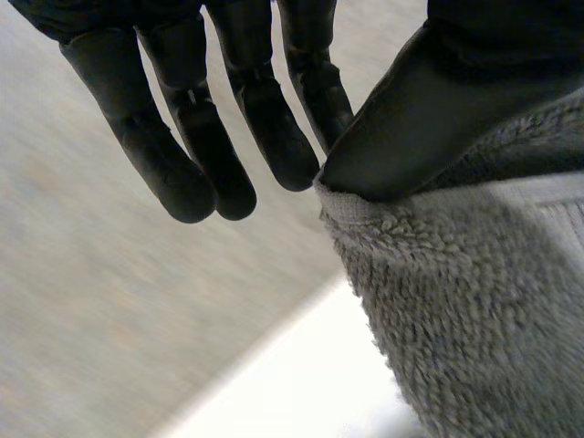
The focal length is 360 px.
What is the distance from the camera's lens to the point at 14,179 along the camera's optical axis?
48.8cm

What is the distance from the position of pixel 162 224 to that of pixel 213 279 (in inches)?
4.46

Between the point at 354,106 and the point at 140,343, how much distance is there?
1.701ft

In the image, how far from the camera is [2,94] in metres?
0.487

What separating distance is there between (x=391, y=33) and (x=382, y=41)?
0.087 ft

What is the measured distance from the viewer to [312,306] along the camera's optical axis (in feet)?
1.857

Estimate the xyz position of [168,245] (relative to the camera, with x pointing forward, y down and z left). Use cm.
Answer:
(54.2, 3.6, 18.8)

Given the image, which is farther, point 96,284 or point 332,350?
point 96,284

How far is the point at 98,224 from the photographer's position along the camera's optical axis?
1.691 feet

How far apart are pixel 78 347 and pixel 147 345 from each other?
0.093 metres

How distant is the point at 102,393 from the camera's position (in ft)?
1.684

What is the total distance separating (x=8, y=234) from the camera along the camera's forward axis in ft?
1.591

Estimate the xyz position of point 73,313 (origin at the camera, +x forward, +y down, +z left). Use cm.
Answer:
(50.5, 13.0, 31.2)

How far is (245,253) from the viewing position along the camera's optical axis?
0.574 meters

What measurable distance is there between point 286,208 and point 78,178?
12.23 inches

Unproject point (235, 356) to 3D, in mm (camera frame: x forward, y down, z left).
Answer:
(564, 212, 90)

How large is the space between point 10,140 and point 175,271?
0.287m

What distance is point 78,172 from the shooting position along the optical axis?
0.509 metres

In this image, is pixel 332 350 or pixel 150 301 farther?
pixel 150 301

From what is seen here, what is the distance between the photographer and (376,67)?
25.23 inches
